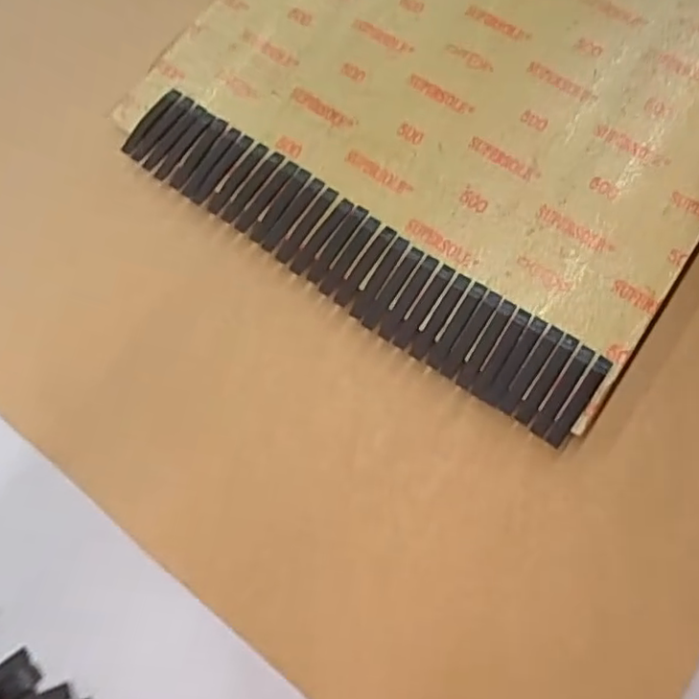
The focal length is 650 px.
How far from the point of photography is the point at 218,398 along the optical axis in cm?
43.1

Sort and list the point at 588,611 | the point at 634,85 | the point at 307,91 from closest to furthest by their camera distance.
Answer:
the point at 588,611, the point at 634,85, the point at 307,91

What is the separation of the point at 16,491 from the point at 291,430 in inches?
7.12

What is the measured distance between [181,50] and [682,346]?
0.42 m

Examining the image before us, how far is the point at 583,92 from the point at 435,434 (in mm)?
255

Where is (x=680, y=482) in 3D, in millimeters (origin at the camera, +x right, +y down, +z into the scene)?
(189, 76, 359)

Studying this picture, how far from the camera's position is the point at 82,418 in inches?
17.38

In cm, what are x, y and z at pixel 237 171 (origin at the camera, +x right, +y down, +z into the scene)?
(-7.7, -12.6, 45.3)

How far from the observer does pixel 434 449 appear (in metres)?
0.40

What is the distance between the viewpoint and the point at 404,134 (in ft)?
1.42

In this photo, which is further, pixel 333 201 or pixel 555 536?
pixel 333 201

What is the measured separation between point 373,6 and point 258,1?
0.09 metres

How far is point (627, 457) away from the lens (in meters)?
0.37

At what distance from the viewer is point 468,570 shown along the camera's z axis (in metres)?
0.39

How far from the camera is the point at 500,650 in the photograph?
0.37m

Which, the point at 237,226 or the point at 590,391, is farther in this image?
the point at 237,226

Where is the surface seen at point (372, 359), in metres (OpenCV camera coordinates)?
(0.016, 0.005, 0.420)

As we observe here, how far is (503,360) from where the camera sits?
1.266 feet

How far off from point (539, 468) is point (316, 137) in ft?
0.87

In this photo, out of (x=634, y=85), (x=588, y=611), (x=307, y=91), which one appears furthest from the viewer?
(x=307, y=91)

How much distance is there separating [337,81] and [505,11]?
5.39 inches

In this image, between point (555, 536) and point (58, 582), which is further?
point (58, 582)

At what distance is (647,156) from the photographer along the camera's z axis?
0.39 m
